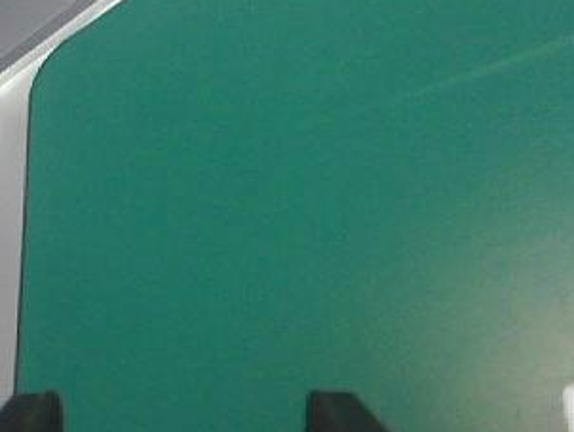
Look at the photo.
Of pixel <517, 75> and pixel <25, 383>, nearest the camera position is pixel <517, 75>.
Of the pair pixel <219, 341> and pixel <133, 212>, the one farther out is pixel <133, 212>.
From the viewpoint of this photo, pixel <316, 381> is 325mm away.
